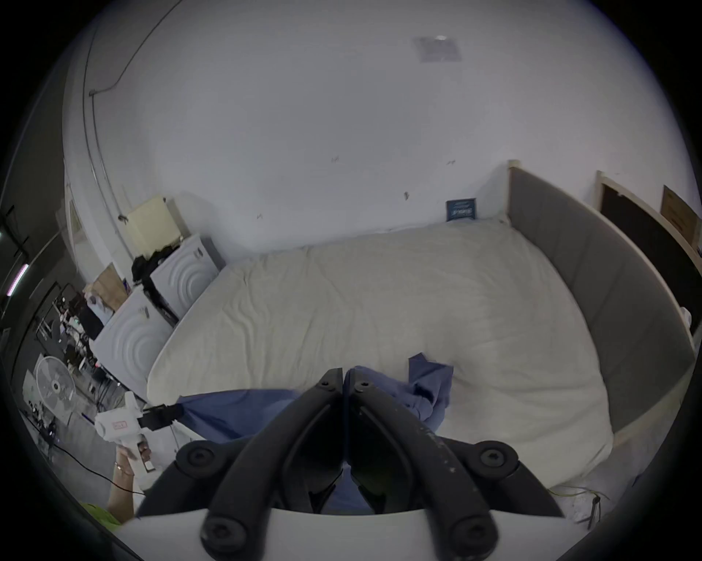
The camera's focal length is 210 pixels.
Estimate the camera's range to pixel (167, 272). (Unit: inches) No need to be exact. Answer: 42 in
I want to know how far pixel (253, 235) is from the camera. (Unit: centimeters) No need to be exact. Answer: 145 cm
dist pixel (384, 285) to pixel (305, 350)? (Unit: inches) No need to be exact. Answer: 15 in
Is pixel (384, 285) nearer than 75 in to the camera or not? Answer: Yes
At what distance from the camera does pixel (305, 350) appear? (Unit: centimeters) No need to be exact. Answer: 66 cm
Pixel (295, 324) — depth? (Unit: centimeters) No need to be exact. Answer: 76 cm
